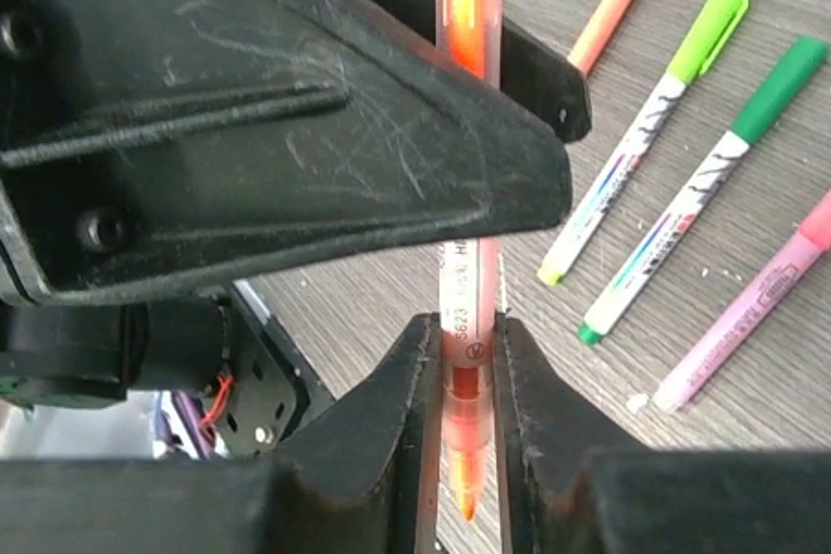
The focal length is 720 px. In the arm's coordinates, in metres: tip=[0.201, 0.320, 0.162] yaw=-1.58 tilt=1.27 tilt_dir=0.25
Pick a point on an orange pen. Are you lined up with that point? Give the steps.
Orange pen: pixel (469, 11)
Spot straight below the gripper: (463, 326)
Error right in the image ≈ 0.037 m
Error up in the image ≈ 0.037 m
Image right, in the arm's axes = (cos(yaw), sin(yaw)) = (cos(-1.58), sin(-1.58)) = (-0.009, -1.000)
Image up, in the arm's axes = (-sin(yaw), cos(yaw)) = (1.000, -0.009)
Move = error right × image right + error up × image up = 0.037 × (-0.009, -1.000) + 0.037 × (1.000, -0.009) = (0.037, -0.037) m
New position = tip + move = (0.201, 0.320) + (0.037, -0.037) = (0.238, 0.283) m
Distance to move = √(0.037² + (-0.037)²) = 0.052 m
Lined up (within 0.02 m)? 0.052 ≥ 0.02, so no
